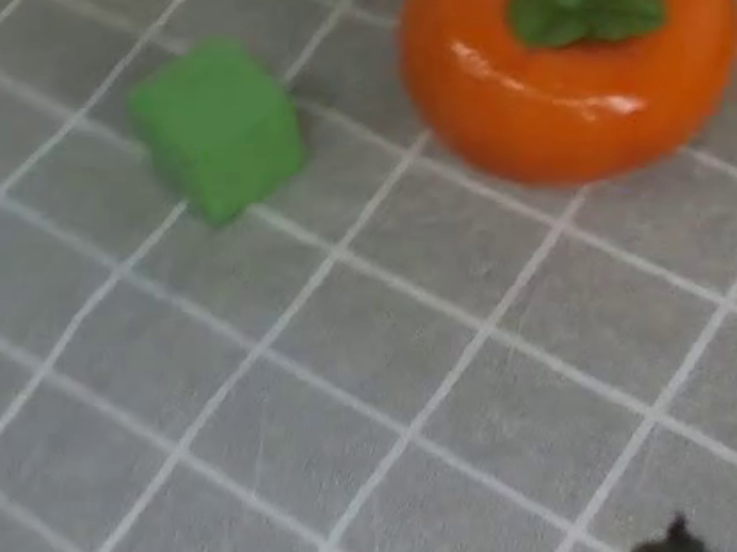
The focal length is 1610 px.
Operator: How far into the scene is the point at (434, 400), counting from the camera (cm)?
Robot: It's roughly 43.8 centimetres from the lens.
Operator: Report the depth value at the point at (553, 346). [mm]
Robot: The point at (553, 346) sits about 445 millimetres away.
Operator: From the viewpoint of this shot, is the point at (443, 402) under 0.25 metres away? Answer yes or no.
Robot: No
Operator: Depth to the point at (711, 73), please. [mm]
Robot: The camera is 438 millimetres from the point at (711, 73).
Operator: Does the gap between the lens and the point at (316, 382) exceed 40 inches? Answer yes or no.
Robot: No
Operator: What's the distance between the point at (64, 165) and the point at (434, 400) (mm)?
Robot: It comes to 135 millimetres.
